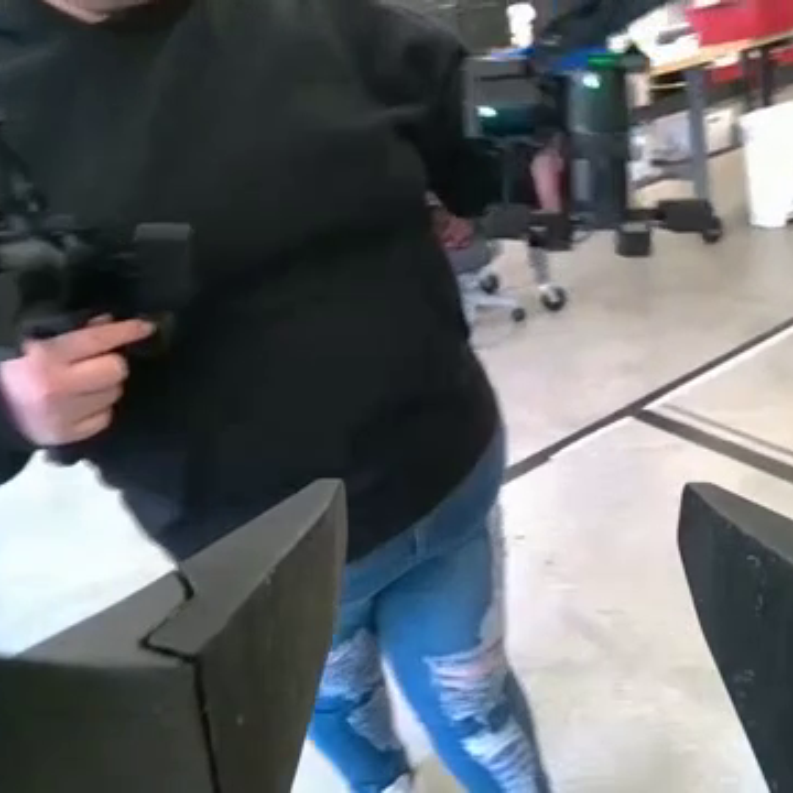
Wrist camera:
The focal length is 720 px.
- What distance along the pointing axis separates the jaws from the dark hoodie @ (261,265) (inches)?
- 16.2 in
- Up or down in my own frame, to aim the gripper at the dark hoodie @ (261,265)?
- down
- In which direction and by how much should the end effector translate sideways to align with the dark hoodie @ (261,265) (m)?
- left by 0.148 m
